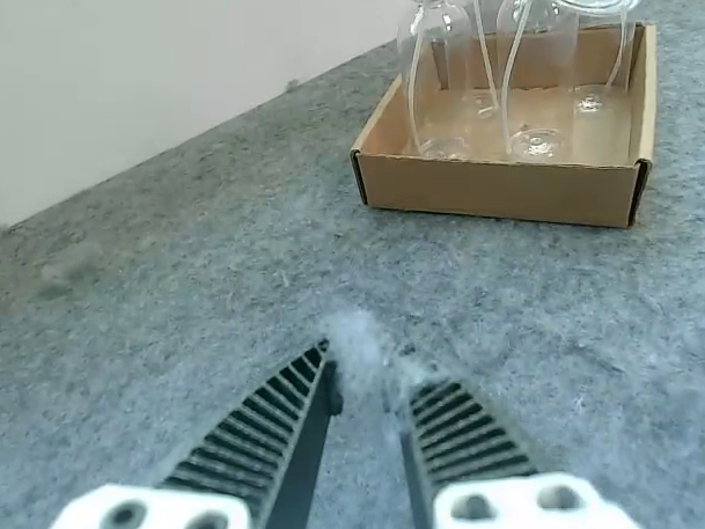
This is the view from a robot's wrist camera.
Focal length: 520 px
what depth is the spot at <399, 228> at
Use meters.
0.311 m.
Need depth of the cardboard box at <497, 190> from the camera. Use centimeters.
28.0 cm.
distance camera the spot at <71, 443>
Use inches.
9.9 in.
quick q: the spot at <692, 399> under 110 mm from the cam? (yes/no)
No.
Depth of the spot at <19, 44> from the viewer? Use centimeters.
36.7 cm.
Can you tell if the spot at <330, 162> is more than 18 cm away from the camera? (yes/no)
Yes.
